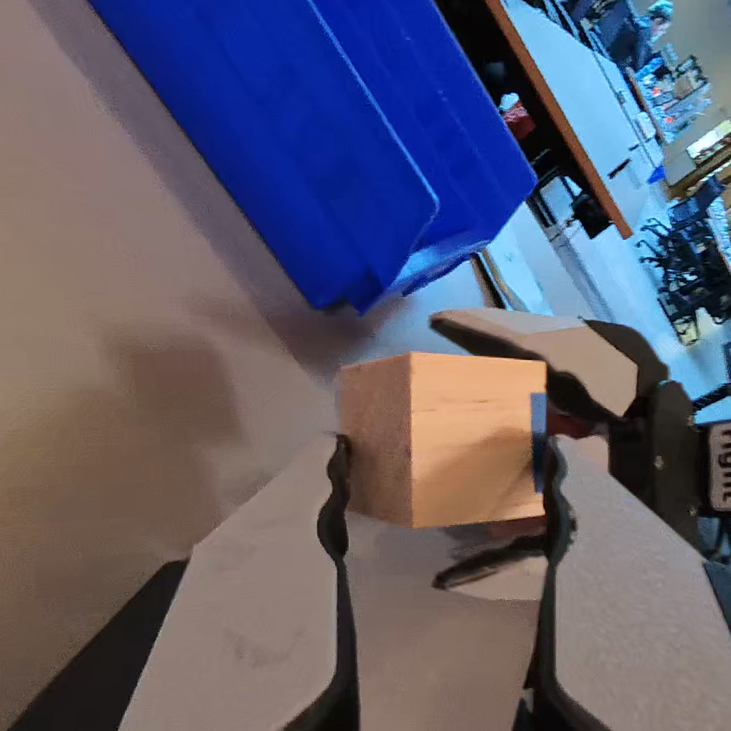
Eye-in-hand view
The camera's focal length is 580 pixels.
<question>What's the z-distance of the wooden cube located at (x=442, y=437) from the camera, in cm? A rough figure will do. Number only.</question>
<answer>13</answer>
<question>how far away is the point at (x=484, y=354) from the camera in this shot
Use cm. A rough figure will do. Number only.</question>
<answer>17</answer>
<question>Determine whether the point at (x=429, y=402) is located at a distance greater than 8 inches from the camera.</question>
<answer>no</answer>
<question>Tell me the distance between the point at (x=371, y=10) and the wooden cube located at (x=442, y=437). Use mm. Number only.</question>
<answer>445</answer>
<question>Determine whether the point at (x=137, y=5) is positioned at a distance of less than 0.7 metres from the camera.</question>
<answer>yes</answer>
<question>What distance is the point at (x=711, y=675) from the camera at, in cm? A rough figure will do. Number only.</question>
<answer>6</answer>
